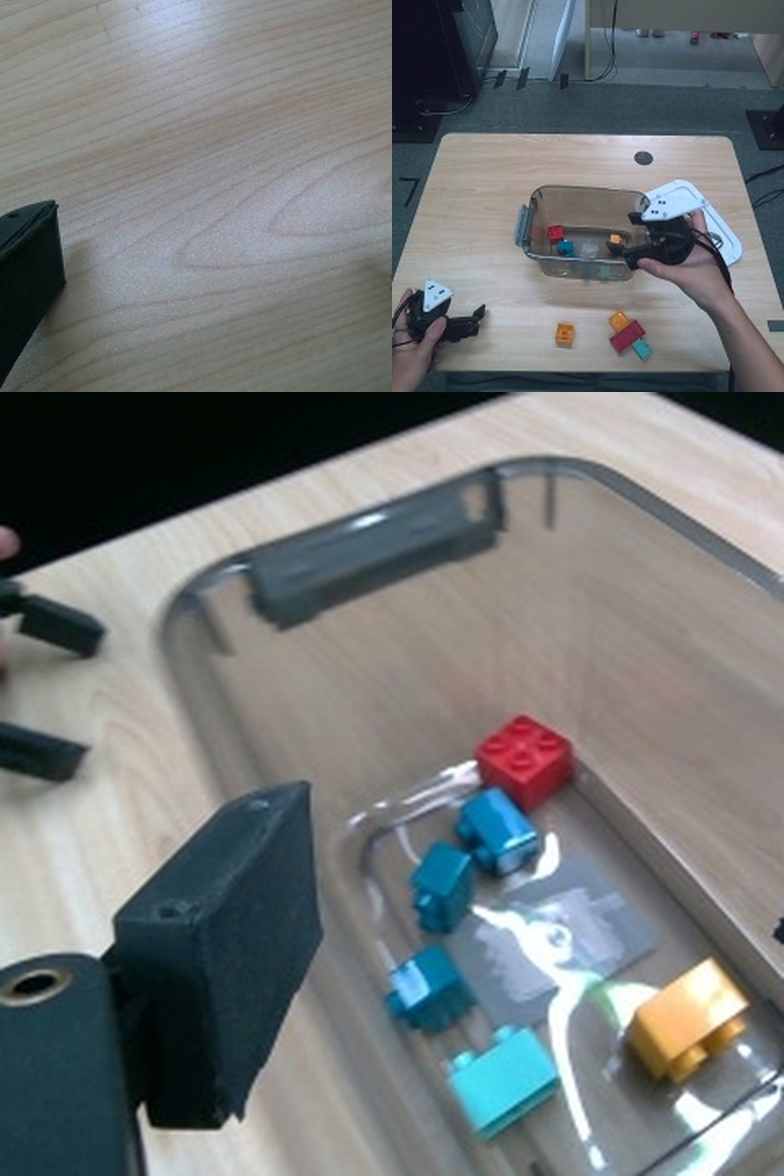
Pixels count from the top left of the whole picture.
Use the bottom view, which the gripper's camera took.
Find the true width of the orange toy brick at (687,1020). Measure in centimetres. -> 2.7 cm
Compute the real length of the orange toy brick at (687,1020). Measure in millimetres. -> 39 mm
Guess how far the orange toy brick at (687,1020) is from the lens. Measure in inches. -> 8.7 in
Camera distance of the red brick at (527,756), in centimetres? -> 30.5 cm
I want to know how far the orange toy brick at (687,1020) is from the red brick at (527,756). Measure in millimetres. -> 128 mm
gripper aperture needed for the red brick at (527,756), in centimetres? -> 3.7 cm
